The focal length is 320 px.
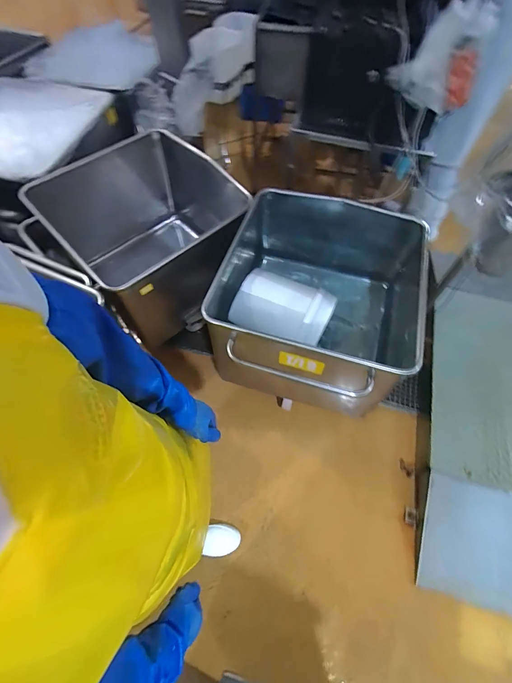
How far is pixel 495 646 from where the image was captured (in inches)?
43.32

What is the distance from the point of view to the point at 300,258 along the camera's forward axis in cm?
146.8

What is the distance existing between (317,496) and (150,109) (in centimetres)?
192.6

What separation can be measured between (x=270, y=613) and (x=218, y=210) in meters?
1.723

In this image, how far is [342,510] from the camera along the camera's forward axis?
4.258 ft

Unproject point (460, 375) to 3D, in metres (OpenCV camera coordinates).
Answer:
(0.937, 0.154, 1.483)

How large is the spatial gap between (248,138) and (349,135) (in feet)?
5.557

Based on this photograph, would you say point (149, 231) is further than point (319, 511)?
Yes

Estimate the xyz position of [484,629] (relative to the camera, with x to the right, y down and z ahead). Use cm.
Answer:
(80.3, 101.2, 113.7)

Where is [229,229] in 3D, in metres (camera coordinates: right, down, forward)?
(-0.099, -0.413, 1.194)

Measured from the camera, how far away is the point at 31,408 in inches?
8.17

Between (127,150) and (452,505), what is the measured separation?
195.9cm

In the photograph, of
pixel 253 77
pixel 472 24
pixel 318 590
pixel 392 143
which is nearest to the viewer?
pixel 472 24

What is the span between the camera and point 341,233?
1.335 metres

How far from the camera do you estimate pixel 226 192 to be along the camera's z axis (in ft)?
5.001

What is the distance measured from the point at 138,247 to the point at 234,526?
1.408 metres

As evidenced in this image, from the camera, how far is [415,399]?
1478 mm

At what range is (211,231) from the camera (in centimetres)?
115.7

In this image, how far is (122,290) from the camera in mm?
1051

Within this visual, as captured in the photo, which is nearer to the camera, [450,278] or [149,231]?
[450,278]

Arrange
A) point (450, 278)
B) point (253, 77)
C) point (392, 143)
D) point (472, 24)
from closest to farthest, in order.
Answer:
point (472, 24) → point (392, 143) → point (450, 278) → point (253, 77)

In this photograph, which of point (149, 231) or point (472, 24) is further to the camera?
point (149, 231)

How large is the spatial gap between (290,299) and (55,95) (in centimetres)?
154.7
